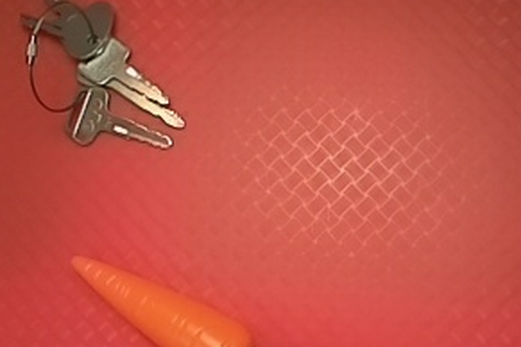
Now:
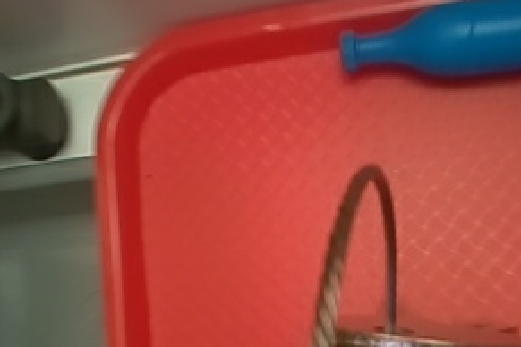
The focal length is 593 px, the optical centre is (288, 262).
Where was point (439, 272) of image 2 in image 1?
[258, 72]
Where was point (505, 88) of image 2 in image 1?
out of view
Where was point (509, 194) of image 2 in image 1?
[327, 13]
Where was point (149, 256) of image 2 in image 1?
out of view
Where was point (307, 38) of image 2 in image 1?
out of view
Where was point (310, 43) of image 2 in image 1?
out of view
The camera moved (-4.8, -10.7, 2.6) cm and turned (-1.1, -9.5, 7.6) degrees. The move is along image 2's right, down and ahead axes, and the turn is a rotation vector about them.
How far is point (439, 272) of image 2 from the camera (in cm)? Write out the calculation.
In image 1: (258, 72)
Lens distortion: small
Without the rotation = (258, 72) rotated by (1.1, 9.5, -7.6) degrees = (331, 58)
Disparity in y = 58 - 272 = -214 px
Pixels from centre = 58 - 262 = -204 px
Depth = (focal length × move down - pixels from centre × move ahead) / disparity = (593 × (-10.7) - (-204) × 2.6) / (-214) = (-6345.1 - (-530.4)) / (-214) = -5814.7 / (-214) = 27.2 cm
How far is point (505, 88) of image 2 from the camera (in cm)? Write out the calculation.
In image 1: out of view, so can't triangulate
Estimated depth ≈ 27.0 cm
